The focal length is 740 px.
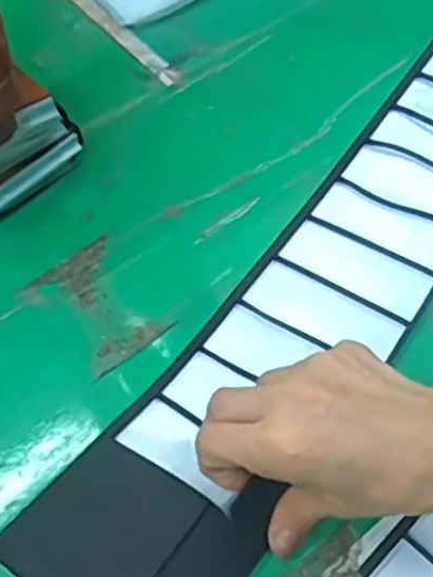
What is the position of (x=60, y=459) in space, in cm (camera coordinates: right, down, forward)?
(-8.0, 8.8, 39.4)

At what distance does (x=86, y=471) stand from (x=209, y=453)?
0.061 metres

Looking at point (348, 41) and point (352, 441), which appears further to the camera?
point (348, 41)

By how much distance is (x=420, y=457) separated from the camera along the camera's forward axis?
0.942 ft

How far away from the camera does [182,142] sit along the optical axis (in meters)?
0.517

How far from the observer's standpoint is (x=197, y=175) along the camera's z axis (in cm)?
49.9

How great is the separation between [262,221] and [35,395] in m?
0.169

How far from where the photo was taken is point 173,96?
54.3cm

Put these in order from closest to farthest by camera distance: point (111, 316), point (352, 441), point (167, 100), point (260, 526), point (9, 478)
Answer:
point (352, 441) < point (260, 526) < point (9, 478) < point (111, 316) < point (167, 100)

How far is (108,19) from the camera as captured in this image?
0.602 meters

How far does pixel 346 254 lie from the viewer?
437 mm

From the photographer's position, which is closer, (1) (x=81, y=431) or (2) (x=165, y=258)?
(1) (x=81, y=431)

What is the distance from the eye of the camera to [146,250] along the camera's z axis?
1.533ft

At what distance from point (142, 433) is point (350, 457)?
117 mm

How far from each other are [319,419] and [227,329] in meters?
0.125

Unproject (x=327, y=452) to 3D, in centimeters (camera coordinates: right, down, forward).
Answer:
(4.5, 6.6, 30.1)

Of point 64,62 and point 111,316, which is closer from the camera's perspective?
point 111,316

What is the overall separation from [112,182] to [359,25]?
0.767 feet

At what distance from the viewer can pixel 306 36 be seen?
56.4 cm

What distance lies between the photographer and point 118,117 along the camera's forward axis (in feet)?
1.759

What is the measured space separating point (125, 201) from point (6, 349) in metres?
0.123

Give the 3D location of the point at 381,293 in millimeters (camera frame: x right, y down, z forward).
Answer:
(94, 3, 420)

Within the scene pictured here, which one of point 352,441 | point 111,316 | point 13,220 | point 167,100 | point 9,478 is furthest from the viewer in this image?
point 167,100
